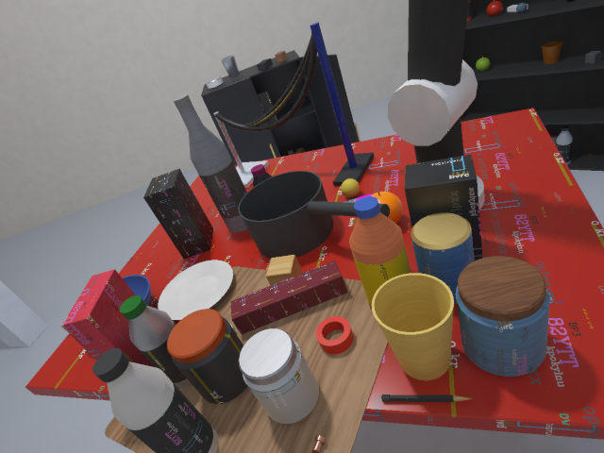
<question>In this picture, how far from the camera is point <583, 105>? Say it as you would aloud.</question>
<answer>One thousand eight hundred twenty-five millimetres</answer>
<question>what is distance of the box located at <287, 297> to the camera
Say it as you would aloud.</question>
<answer>Five hundred eighty-eight millimetres</answer>
<question>Guess how far the block located at <282, 269> is from the lens. Say it as you would aloud.</question>
<answer>Six hundred thirty-four millimetres</answer>
<question>Looking at this photo, what's the depth of the cup located at <414, 313>? Say it as you would aloud.</question>
<answer>Four hundred eighty-three millimetres</answer>
<question>What distance is the bottle located at <213, 166> from the camera at? Say it as you would aloud.</question>
<answer>Seven hundred seventy-one millimetres</answer>
